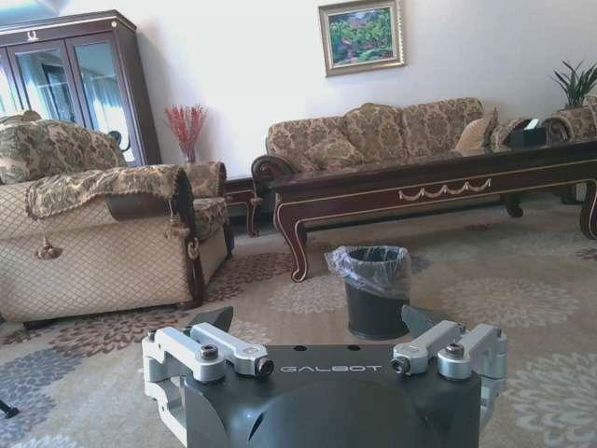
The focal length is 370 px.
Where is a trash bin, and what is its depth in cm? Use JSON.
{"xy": [376, 273], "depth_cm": 116.6}
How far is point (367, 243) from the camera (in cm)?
244.0
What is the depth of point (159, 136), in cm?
379.0
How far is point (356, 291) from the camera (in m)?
1.216
